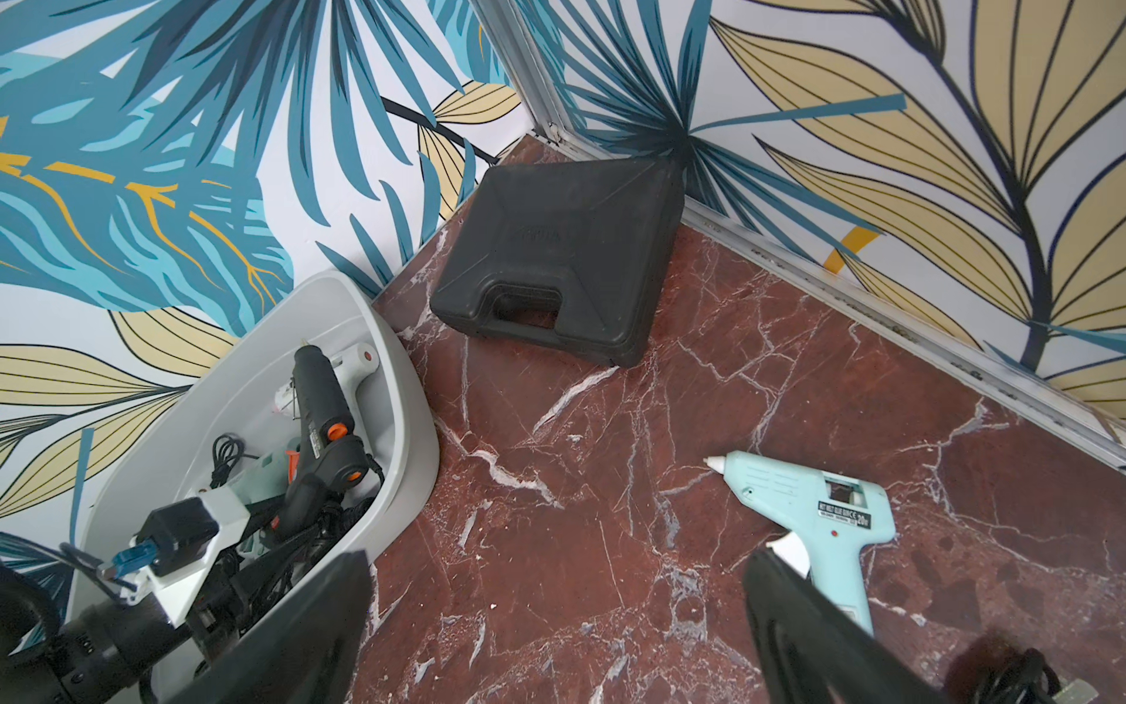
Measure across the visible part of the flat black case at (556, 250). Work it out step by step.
Real span: about 18.4 cm
Edges: (536, 344), (576, 161)
Apparent span = sqrt((576 - 536)^2 + (344 - 161)^2) = 187 px
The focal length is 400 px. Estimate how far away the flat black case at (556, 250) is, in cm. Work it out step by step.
Depth = focal length * real span / apparent span = 400 * 18.4 / 187 = 39.4 cm
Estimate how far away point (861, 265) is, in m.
0.347
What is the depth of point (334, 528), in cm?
39.4
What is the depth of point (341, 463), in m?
0.368
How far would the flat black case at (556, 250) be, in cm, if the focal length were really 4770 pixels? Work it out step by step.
Depth = focal length * real span / apparent span = 4770 * 18.4 / 187 = 469.3 cm
